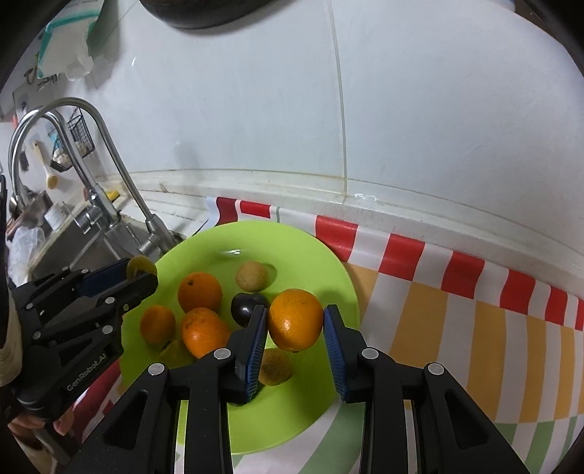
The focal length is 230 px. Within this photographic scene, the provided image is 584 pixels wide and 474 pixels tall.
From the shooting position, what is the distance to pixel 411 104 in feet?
0.399

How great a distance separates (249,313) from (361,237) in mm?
122

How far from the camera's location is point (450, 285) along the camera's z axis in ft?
0.556

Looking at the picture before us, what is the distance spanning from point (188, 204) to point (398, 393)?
351 millimetres

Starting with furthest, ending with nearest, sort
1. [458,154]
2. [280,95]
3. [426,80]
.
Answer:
[280,95] → [458,154] → [426,80]

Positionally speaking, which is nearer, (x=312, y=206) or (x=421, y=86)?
(x=421, y=86)

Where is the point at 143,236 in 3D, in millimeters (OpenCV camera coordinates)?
(-261, -24, 322)

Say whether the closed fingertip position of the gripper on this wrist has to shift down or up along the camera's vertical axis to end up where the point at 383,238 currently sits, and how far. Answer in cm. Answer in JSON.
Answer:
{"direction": "up", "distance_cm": 4.8}

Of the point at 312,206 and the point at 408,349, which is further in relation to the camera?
the point at 312,206

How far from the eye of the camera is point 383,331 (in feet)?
0.514

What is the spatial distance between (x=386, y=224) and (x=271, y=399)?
171 mm

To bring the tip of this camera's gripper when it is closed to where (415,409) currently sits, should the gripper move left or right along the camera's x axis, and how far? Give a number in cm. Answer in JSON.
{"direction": "right", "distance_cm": 4.0}

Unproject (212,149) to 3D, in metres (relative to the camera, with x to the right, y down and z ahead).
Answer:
(-0.101, -0.124, 0.241)

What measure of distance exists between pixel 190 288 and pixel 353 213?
15.7 cm

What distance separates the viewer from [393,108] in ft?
0.430

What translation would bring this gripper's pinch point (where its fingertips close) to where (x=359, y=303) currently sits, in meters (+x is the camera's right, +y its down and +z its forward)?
(0.052, 0.007, 0.048)

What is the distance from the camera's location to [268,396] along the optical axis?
127 millimetres

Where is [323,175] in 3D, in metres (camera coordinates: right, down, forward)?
(0.026, -0.073, 0.206)

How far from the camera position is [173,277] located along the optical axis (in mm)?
211

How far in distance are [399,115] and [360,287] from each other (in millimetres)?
146

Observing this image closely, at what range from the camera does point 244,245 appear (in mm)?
225

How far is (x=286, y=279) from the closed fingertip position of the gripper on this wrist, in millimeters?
68

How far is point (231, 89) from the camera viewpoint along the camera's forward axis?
17.0 centimetres

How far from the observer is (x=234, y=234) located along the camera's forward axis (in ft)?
0.760

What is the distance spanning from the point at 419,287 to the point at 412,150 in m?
0.117

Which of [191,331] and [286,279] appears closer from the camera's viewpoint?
[191,331]

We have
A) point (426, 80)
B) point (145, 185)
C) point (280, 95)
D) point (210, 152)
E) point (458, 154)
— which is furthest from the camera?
point (145, 185)
